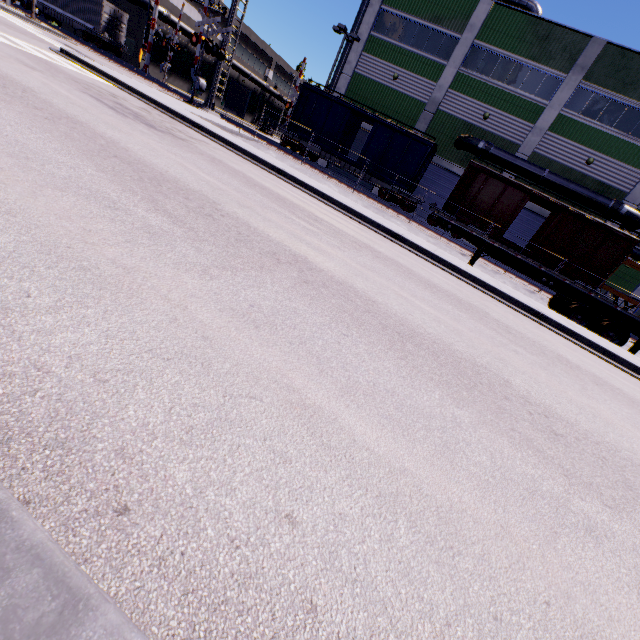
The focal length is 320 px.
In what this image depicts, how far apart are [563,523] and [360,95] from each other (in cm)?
3304

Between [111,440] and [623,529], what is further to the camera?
[623,529]

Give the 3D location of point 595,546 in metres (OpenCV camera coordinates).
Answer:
(1.88, 1.54, 2.18)

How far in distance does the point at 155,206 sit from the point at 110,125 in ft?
14.6

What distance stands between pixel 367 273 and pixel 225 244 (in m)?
2.68

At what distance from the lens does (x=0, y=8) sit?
893 inches

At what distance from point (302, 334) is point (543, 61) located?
103 ft

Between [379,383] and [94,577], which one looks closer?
[94,577]

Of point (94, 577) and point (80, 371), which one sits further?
point (80, 371)

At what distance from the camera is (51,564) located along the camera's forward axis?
937 millimetres

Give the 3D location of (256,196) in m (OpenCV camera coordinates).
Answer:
(-1.40, -2.73, 7.07)

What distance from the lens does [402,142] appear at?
22.9 meters

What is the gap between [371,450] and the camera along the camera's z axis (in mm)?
2012

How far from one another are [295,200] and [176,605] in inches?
355

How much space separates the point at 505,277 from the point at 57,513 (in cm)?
2040

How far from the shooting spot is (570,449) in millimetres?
3281

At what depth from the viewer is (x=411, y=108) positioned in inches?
1044

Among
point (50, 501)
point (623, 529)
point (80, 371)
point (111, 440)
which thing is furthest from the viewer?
point (623, 529)

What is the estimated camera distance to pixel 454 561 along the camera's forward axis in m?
1.61

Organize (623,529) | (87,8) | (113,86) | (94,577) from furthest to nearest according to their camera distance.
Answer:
(87,8) → (113,86) → (623,529) → (94,577)

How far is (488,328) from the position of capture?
6195mm

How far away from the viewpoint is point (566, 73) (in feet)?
73.3

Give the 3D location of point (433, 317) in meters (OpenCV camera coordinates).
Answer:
(1.83, -0.04, 5.16)
